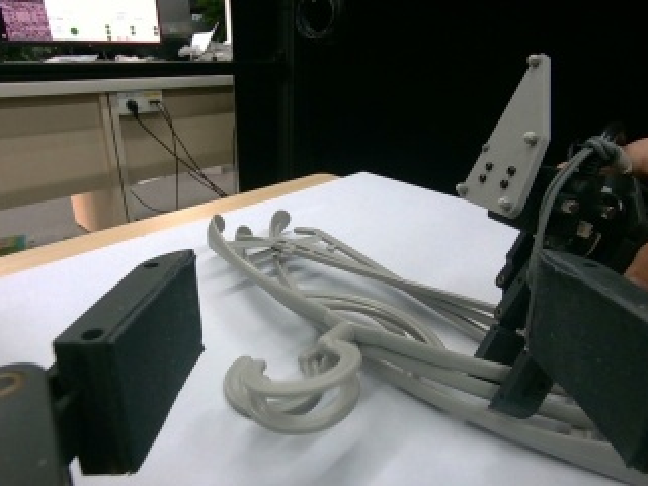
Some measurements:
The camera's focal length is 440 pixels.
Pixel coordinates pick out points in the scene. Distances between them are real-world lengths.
* **point x=260, y=71 / point x=491, y=365 distance:** 1.42 meters
* **camera range to point x=268, y=395:** 0.25 meters
* **point x=416, y=177 distance to camera:** 1.25 meters
* **camera-to-point x=375, y=239 distance:** 0.50 meters
* **line length point x=424, y=375 to point x=416, y=177:** 1.04 meters
* **point x=424, y=375 z-depth:** 0.27 meters
* **nearest to cam (point x=491, y=365|point x=260, y=71):** Point x=491, y=365
